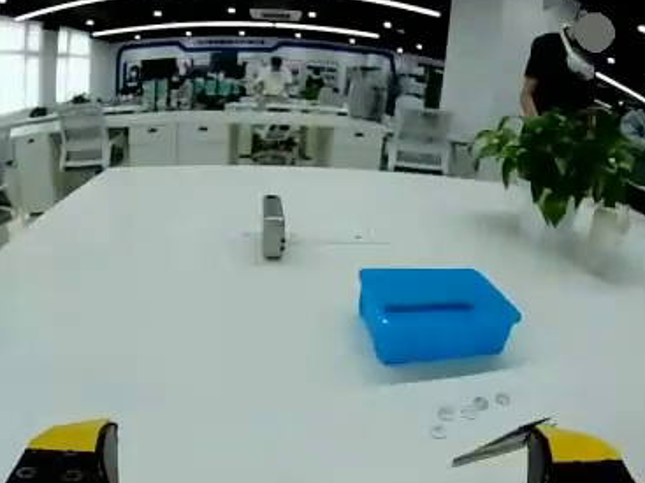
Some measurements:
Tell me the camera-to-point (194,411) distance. Roughly 28 centimetres.
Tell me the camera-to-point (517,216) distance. Roughly 91 centimetres.
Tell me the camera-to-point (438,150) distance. Roughly 286 centimetres.
